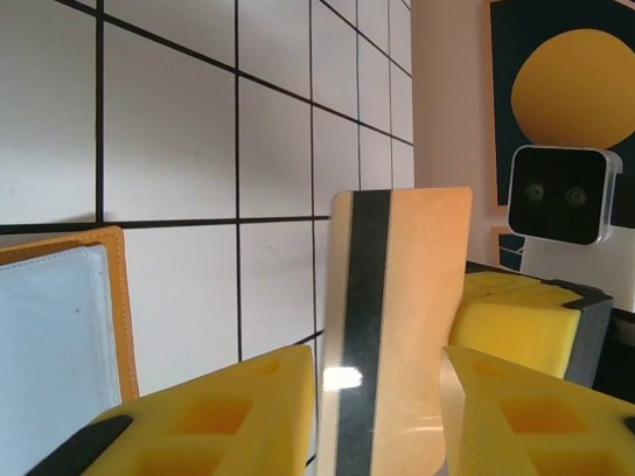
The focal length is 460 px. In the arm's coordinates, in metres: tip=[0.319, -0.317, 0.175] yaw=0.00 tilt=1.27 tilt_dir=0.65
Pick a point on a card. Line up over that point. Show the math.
Card: pixel (396, 301)
Going straight down, the gripper lands: left of the image
Error right in the image ≈ 0.022 m
Error up in the image ≈ 0.012 m
Image right, in the arm's axes = (cos(yaw), sin(yaw)) = (cos(0.00), sin(0.00)) = (1.000, 0.000)
Image up, in the arm's axes = (-sin(yaw), cos(yaw)) = (0.000, 1.000)
Move = error right * image right + error up * image up = 0.022 * (1.000, 0.000) + 0.012 * (0.000, 1.000) = (0.022, 0.012) m
Goal = tip + move = (0.319, -0.317) + (0.022, 0.012) = (0.341, -0.305) m
Distance to move = sqrt(0.022^2 + 0.012^2) = 0.025 m
Lined up to begin with (within 0.02 m)? 0.025 >= 0.02, so no
